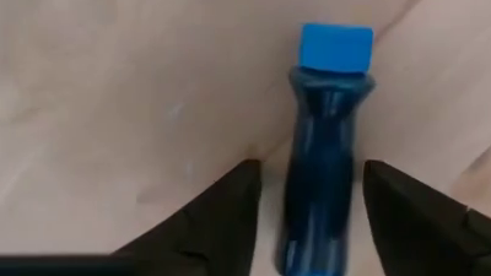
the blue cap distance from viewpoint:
3 in
